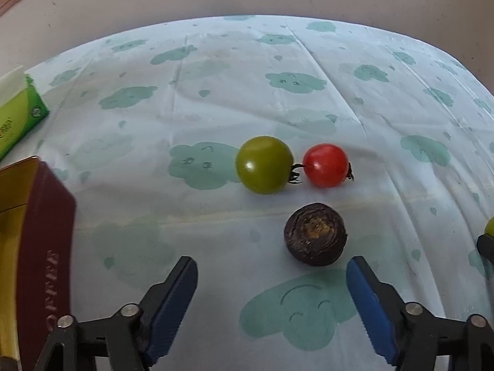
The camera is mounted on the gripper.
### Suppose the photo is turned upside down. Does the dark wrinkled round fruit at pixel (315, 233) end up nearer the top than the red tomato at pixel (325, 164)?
yes

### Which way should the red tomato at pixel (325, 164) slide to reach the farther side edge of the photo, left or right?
left

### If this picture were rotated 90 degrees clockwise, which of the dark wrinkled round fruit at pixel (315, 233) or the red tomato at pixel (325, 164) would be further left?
the dark wrinkled round fruit

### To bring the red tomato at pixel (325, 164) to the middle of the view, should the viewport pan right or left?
right

